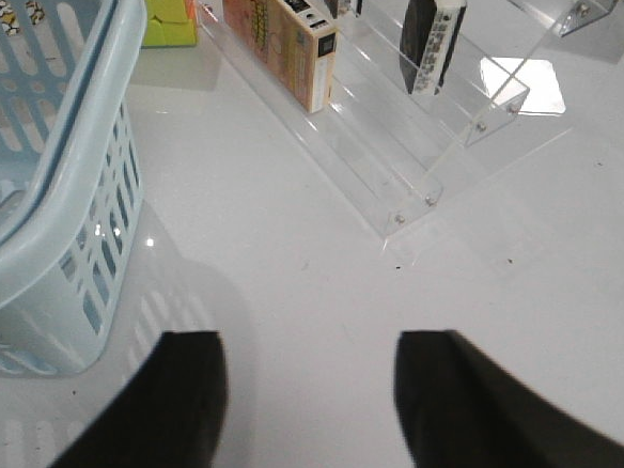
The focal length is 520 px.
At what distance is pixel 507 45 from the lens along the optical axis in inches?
21.92

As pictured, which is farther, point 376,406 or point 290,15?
point 290,15

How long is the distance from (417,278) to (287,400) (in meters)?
0.134

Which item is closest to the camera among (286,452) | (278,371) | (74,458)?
(74,458)

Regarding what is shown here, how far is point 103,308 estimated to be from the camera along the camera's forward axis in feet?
1.084

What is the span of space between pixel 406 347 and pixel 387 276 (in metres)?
0.301

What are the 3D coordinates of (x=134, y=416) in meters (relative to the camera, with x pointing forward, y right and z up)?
(0.084, -0.028, -0.029)

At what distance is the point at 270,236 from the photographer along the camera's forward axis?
1.365 feet

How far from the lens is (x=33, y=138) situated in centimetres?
39.7

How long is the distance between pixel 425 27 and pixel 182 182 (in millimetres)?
224

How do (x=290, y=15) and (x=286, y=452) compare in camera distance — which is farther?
(x=290, y=15)

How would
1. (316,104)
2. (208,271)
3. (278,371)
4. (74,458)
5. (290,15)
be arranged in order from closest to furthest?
(74,458) < (278,371) < (208,271) < (290,15) < (316,104)

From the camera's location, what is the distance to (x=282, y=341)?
1.219 feet

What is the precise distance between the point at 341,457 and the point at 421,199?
215 mm

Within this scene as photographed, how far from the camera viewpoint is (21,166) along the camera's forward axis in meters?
0.417

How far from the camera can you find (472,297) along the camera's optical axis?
1.313 ft

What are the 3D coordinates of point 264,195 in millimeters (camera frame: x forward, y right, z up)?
(437, -40, 33)

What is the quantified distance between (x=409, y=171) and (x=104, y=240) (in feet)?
0.854

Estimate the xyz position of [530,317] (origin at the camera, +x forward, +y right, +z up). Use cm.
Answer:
(39.4, 16.0, -6.2)

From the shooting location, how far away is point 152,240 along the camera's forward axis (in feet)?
1.333

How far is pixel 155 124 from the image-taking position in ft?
1.538

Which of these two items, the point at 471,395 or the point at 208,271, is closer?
the point at 471,395

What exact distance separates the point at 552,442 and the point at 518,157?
1.445 feet
